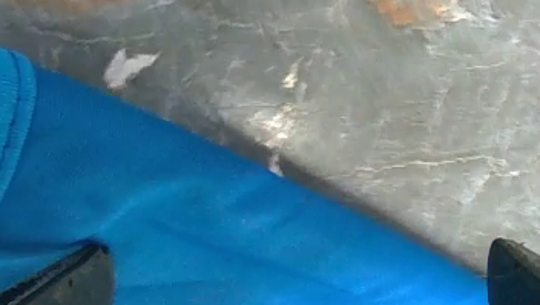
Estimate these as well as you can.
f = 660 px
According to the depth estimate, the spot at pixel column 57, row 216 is 5.6 inches from the camera.
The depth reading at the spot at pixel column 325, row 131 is 6.5 inches.
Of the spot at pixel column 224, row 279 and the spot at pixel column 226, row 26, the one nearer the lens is the spot at pixel column 226, row 26.
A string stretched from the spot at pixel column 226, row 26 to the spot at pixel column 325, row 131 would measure 1.6 inches.
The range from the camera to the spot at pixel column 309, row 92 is 6.2 inches.
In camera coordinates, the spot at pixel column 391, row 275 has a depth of 8.1 inches.
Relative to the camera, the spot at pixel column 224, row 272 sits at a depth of 6.9 inches.
